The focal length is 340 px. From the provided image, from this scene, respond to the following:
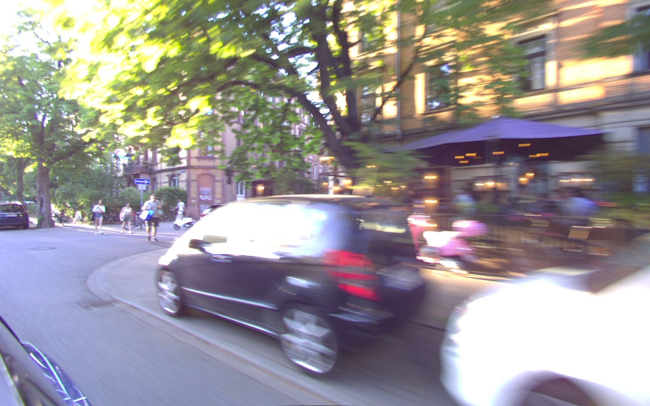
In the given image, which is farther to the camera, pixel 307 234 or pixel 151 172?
pixel 151 172

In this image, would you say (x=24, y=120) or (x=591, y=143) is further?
(x=24, y=120)

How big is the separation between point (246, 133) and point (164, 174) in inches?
818

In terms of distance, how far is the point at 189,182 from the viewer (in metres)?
28.8

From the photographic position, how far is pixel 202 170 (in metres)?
29.1

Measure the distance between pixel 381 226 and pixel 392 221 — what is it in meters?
0.24

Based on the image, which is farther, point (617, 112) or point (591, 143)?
point (617, 112)

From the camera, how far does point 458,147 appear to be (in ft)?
33.3

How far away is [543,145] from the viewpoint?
10.3 metres

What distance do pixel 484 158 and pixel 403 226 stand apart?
1005cm

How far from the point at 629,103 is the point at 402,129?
783 cm

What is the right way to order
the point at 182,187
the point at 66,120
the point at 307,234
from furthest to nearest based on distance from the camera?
the point at 182,187 > the point at 66,120 > the point at 307,234

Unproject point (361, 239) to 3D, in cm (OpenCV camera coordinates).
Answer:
(53, 46, 432)

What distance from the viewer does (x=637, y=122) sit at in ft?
34.1

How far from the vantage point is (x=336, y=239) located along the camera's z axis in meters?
4.58

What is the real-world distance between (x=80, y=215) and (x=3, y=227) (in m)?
5.44

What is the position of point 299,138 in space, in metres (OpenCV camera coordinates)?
(-0.89, -2.68, 14.67)

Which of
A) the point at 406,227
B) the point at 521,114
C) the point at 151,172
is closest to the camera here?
the point at 406,227

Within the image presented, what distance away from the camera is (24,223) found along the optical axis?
67.5ft

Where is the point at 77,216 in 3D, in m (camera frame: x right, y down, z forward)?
(-18.55, 1.10, 25.80)

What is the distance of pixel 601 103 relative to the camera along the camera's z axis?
35.5ft

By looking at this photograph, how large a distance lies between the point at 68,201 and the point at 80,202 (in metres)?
4.86

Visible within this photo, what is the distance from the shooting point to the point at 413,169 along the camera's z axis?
26.3 feet
